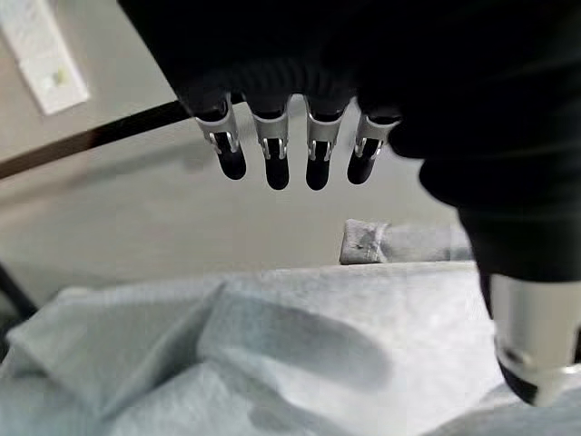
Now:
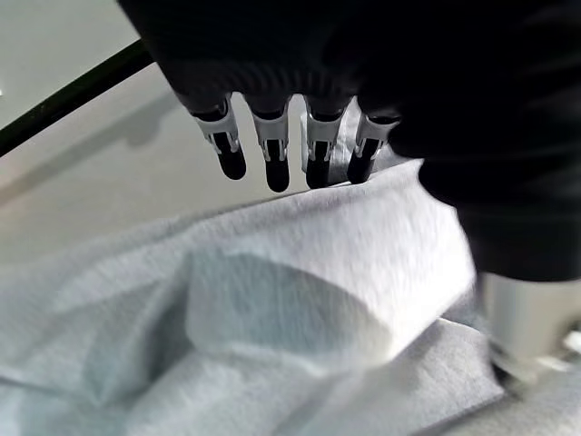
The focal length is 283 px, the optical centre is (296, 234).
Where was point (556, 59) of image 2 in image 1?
on the gripper
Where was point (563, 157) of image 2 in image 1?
on the gripper
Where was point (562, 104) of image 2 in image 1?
on the gripper
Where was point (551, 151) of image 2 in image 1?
on the gripper
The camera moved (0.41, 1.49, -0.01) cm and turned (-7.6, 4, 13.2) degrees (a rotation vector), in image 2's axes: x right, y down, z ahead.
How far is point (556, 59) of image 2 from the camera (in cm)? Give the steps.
In image 1: it moves with the camera, so can't triangulate
Depth by eye ≈ 4.5 cm
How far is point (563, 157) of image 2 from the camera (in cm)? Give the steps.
In image 1: it moves with the camera, so can't triangulate
Depth by eye ≈ 5.4 cm
